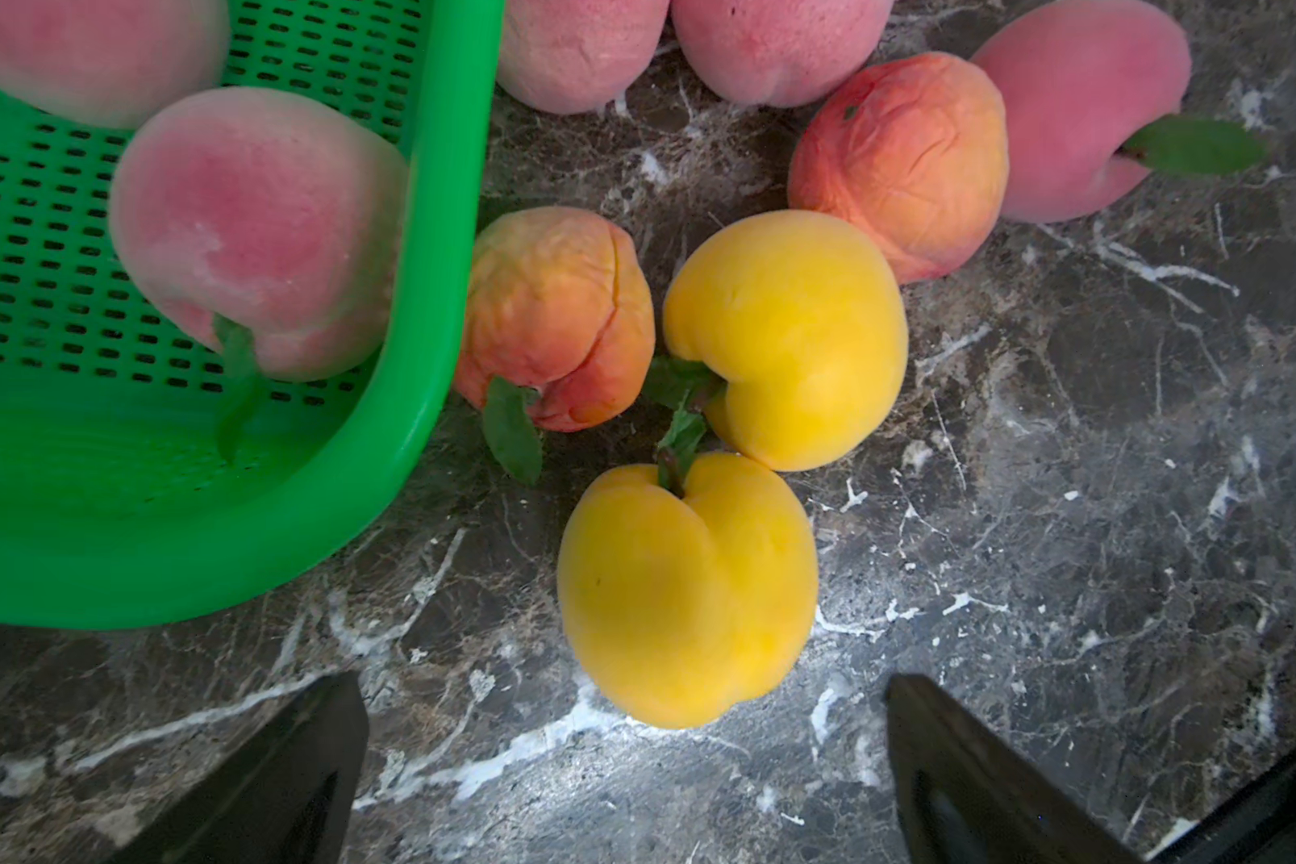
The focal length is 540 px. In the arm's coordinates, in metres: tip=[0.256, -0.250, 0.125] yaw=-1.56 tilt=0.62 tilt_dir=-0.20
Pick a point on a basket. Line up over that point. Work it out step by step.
Basket: at (103, 565)
Going straight down, the gripper lands at: (592, 621)
Gap right in the picture ≈ -0.099 m
Gap up in the picture ≈ 0.021 m
Picture right, in the arm's axes = (cos(yaw), sin(yaw)) = (cos(-1.56), sin(-1.56)) = (0.011, -1.000)
Picture up, in the arm's axes = (-sin(yaw), cos(yaw)) = (1.000, 0.011)
Move = gap right × picture right + gap up × picture up = -0.099 × (0.011, -1.000) + 0.021 × (1.000, 0.011) = (0.020, 0.099) m
Goal = tip + move = (0.256, -0.250) + (0.020, 0.099) = (0.276, -0.151) m
Length of the move = √(0.020² + 0.099²) = 0.101 m
Already lined up (within 0.02 m)? 0.101 ≥ 0.02, so no
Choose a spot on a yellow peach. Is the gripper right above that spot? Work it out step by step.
Yellow peach: at (685, 589)
Going straight down, the gripper lands at: (592, 621)
Gap right in the picture ≈ 0.024 m
Gap up in the picture ≈ 0.009 m
Picture right, in the arm's axes = (cos(yaw), sin(yaw)) = (cos(-1.56), sin(-1.56)) = (0.011, -1.000)
Picture up, in the arm's axes = (-sin(yaw), cos(yaw)) = (1.000, 0.011)
Move = gap right × picture right + gap up × picture up = 0.024 × (0.011, -1.000) + 0.009 × (1.000, 0.011) = (0.009, -0.024) m
Goal = tip + move = (0.256, -0.250) + (0.009, -0.024) = (0.265, -0.274) m
Length of the move = √(0.009² + (-0.024)²) = 0.026 m
Lined up (within 0.02 m)? 0.026 ≥ 0.02, so no
